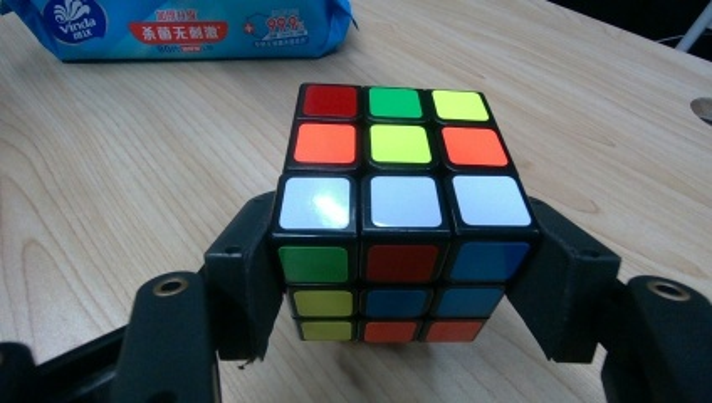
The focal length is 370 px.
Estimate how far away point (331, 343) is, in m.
0.137
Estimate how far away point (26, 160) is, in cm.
18.8
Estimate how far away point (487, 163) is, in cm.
7.8
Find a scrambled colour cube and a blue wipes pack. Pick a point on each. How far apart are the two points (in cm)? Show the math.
Scrambled colour cube: pixel (395, 151), depth ≈ 7.7 cm
Blue wipes pack: pixel (192, 29), depth ≈ 23.6 cm
Offset across the image ≈ 15.3 cm
Depth offset = 23.6 - 7.7 = 15.9 cm
Total distance = √(offset across the image² + depth offset²) = √(15.3² + 15.9²) = 22.1 cm
